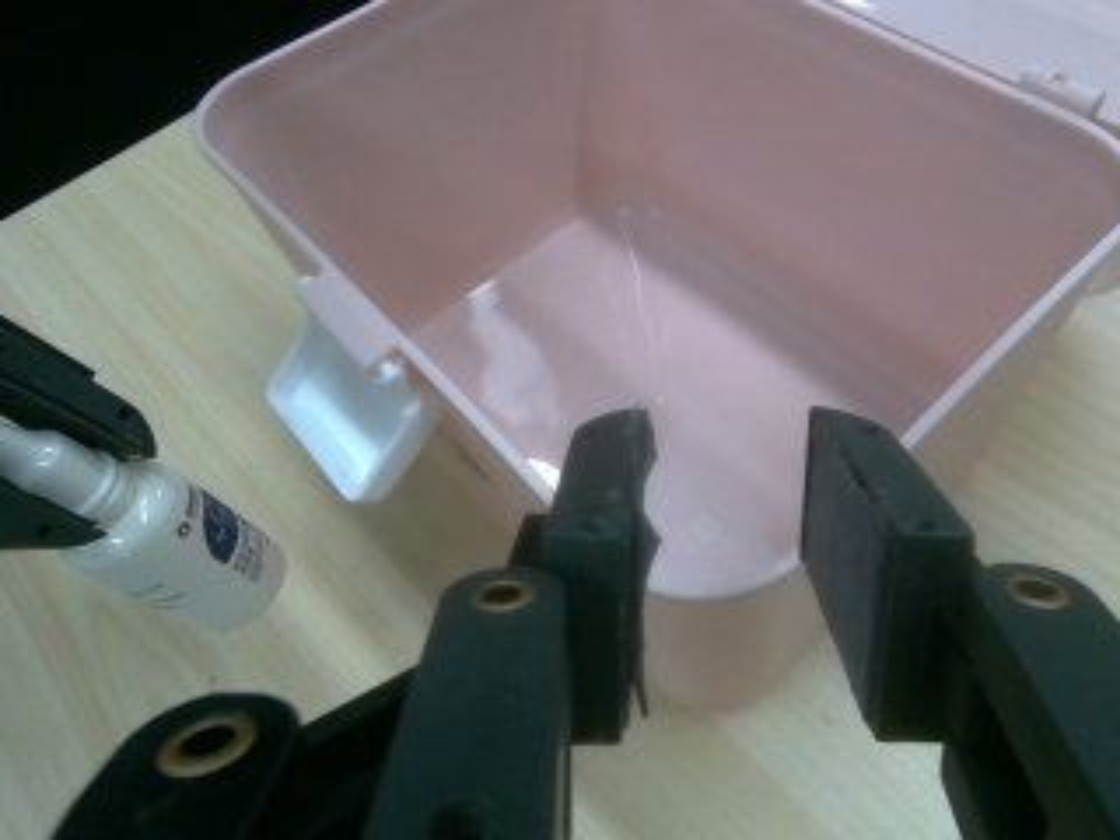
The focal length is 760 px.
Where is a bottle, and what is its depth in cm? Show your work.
Pixel: (162, 526)
Endpoints: (92, 572), (152, 461)
Apparent size = sqrt((152 - 92)^2 + (572 - 461)^2) = 126 px
Actual size: about 2.8 cm
Distance from the camera = focal length * actual size / apparent size = 760 * 2.8 / 126 = 16.9 cm
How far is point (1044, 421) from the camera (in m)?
0.275
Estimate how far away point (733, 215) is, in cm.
31.4
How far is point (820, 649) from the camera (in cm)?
24.3
